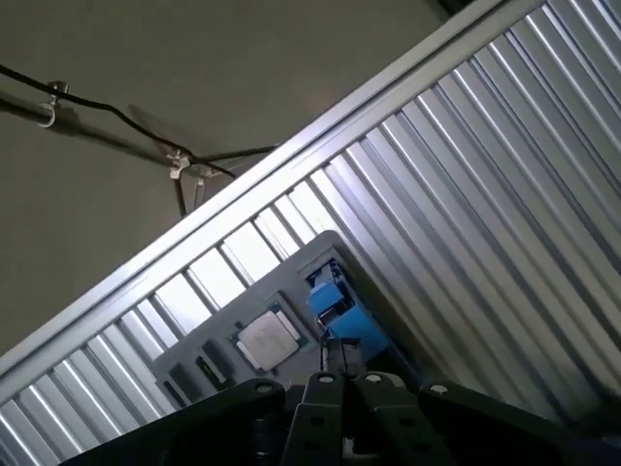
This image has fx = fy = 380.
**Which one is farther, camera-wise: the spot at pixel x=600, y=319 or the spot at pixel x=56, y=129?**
spot at pixel x=56, y=129

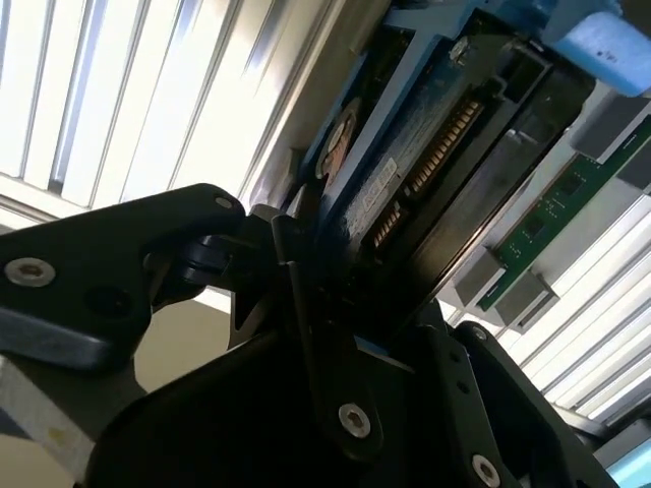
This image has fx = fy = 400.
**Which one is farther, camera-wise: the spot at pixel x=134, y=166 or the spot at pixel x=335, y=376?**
spot at pixel x=134, y=166

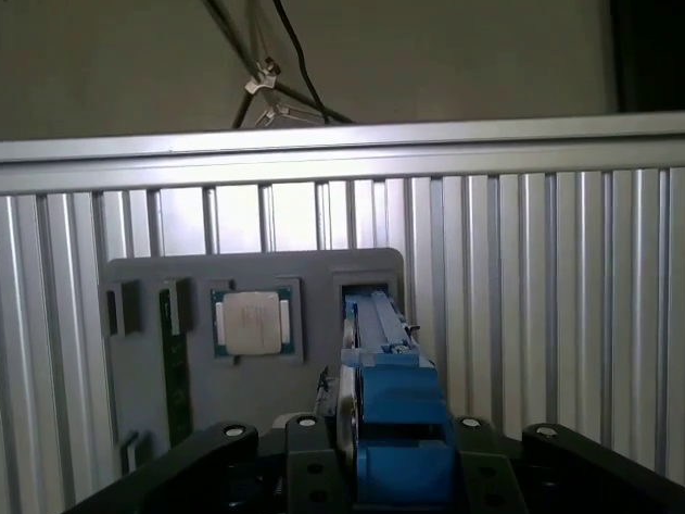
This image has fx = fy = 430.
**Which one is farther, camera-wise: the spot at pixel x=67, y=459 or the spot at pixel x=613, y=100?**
spot at pixel x=613, y=100

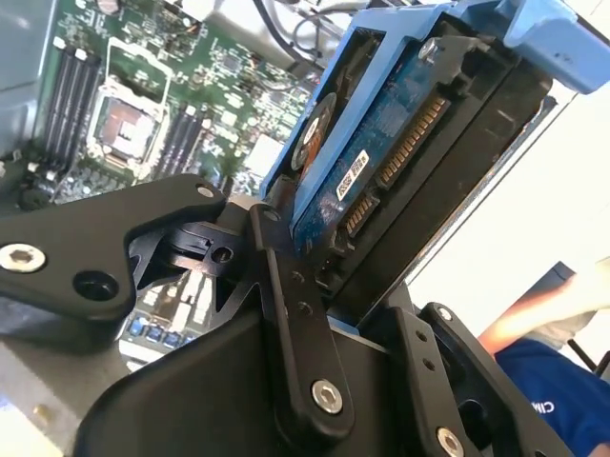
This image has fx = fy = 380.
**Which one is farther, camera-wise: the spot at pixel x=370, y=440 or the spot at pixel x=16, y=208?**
spot at pixel x=16, y=208

